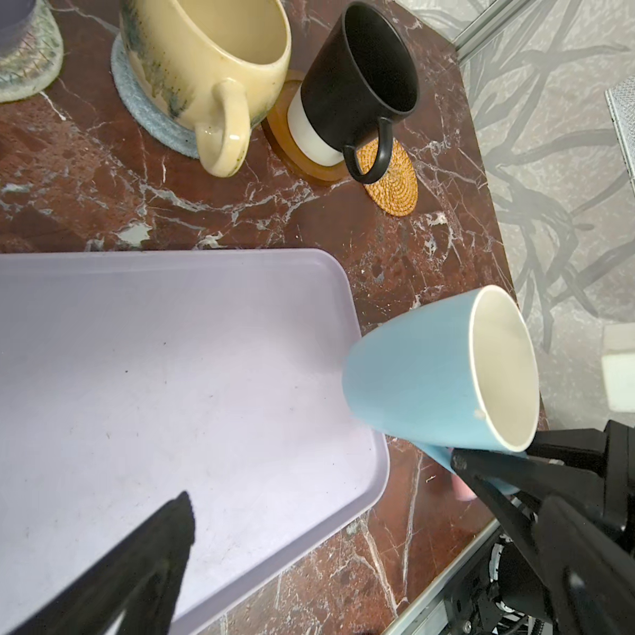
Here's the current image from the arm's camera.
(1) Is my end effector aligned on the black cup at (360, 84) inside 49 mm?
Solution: Nope
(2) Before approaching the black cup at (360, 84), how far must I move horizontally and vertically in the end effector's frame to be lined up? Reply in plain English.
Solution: The alignment correction needed for the black cup at (360, 84) in the gripper's frame is 1 mm right and 113 mm up.
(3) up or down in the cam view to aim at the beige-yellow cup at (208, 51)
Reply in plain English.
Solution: Up in the wrist-cam view.
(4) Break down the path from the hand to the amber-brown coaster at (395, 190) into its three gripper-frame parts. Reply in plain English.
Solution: 44 mm right, 19 mm up and 399 mm forward in the gripper frame.
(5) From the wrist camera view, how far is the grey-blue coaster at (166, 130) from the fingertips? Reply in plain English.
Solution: 291 mm in a straight line.
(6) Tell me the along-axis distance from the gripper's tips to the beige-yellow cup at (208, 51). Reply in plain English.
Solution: 190 mm in the pointing direction.
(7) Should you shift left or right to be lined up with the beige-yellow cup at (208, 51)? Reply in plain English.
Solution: That's left.
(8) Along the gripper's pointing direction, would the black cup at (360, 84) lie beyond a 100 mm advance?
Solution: Yep
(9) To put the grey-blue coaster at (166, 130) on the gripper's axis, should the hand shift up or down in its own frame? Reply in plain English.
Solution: To aim directly at the grey-blue coaster at (166, 130), the end effector must shift, in its own frame, up.
